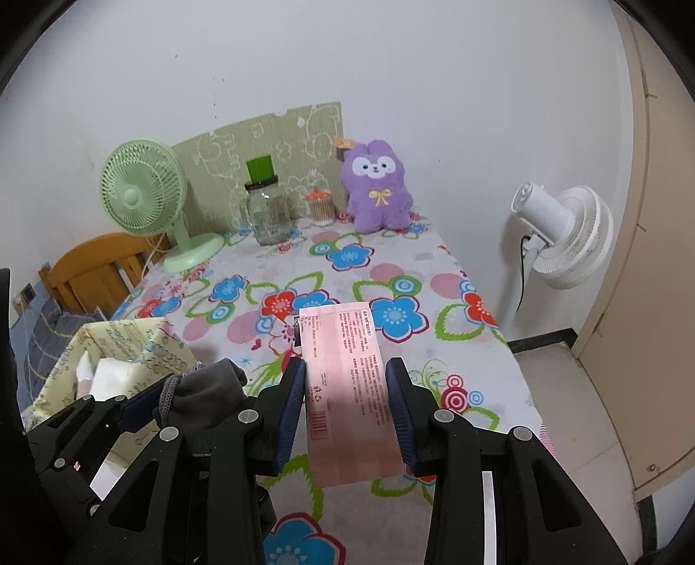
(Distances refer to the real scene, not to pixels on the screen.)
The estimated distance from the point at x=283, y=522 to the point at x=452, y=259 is 43.5 cm.
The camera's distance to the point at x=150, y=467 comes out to 4.9 cm.
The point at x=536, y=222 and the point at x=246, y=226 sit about 74.4 cm from each other.
